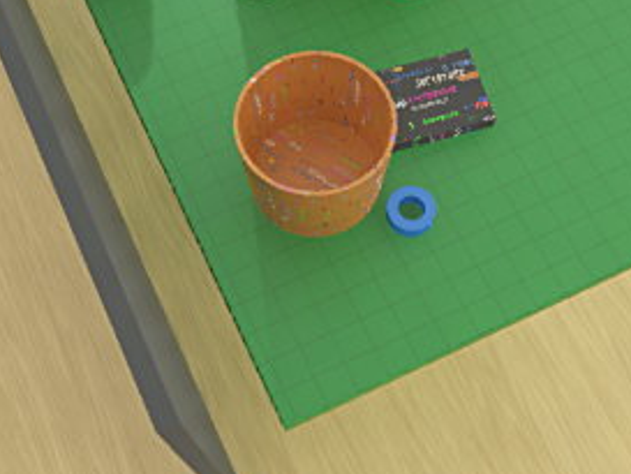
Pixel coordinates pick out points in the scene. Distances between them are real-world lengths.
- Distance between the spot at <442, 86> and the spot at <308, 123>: 17.0 centimetres
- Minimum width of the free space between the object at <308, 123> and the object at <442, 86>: 1.1 centimetres
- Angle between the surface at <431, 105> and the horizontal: 0 deg
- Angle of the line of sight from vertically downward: 22 deg
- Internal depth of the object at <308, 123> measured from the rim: 12.7 centimetres
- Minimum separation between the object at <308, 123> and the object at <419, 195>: 1.5 centimetres
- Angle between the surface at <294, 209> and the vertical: 4 deg
